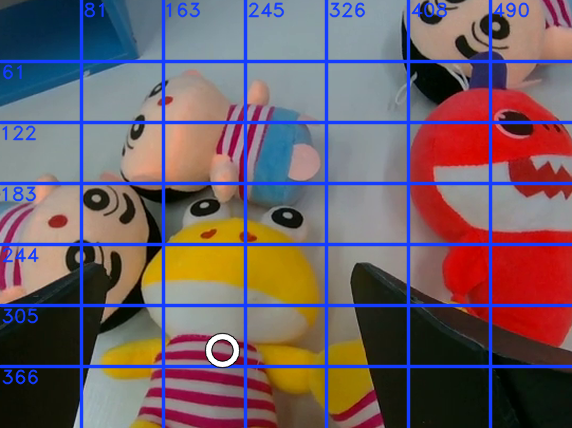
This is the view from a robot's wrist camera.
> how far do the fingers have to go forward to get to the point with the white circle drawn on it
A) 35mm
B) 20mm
B
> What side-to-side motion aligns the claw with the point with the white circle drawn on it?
Left by 6mm
